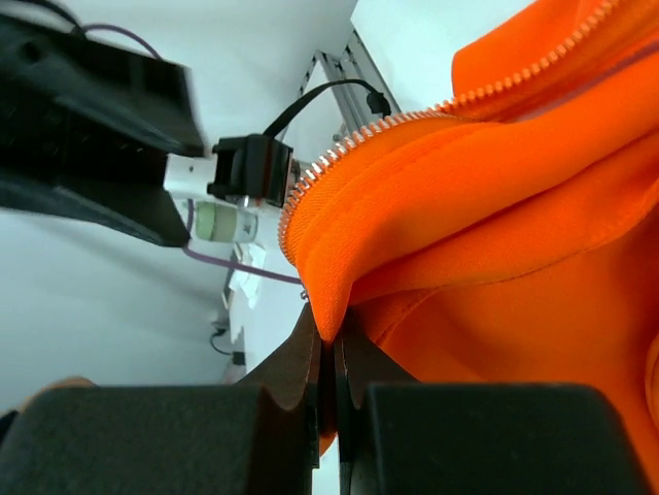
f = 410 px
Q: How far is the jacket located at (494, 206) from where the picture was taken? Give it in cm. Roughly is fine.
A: Roughly 12 cm from the viewpoint.
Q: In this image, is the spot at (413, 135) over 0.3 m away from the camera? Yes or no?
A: no
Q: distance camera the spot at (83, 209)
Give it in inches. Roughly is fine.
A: About 7 in from the camera.
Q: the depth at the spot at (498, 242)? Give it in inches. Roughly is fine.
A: Roughly 5 in from the viewpoint.
